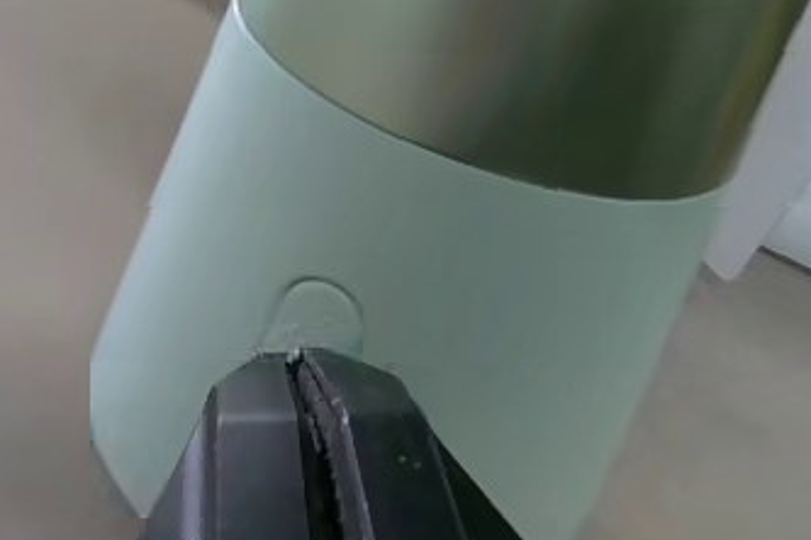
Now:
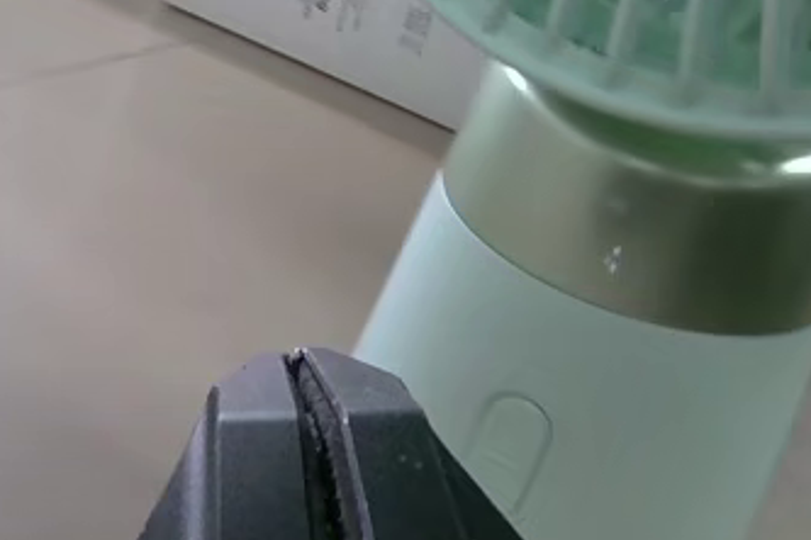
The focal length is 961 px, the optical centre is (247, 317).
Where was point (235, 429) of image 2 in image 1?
on the gripper
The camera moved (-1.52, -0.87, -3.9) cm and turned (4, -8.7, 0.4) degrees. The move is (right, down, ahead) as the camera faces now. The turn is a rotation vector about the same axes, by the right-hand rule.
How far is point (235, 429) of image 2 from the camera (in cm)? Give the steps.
In image 1: it moves with the camera, so can't triangulate
Depth by eye: about 7.4 cm
